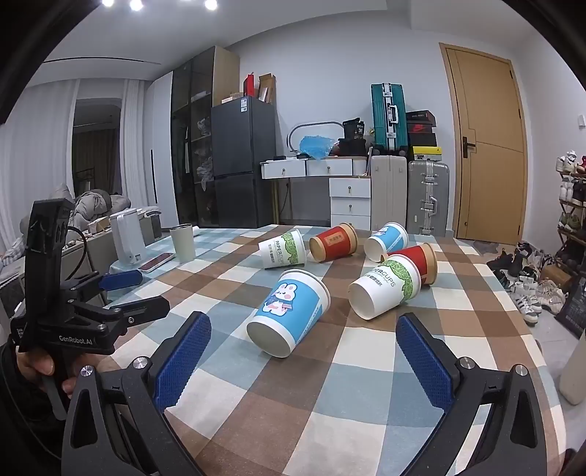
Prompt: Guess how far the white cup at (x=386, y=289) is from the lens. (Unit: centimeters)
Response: Maybe 26.1 cm.

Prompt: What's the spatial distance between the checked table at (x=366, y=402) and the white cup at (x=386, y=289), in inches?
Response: Looks like 5.5 in.

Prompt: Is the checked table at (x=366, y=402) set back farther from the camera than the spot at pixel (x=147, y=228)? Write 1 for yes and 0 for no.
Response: 0

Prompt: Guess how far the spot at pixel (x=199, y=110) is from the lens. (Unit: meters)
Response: Approximately 2.023 m.

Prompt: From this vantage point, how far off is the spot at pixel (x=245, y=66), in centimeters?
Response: Somewhere near 205.9 cm.

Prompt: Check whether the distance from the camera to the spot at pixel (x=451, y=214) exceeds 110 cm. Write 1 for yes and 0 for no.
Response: 1

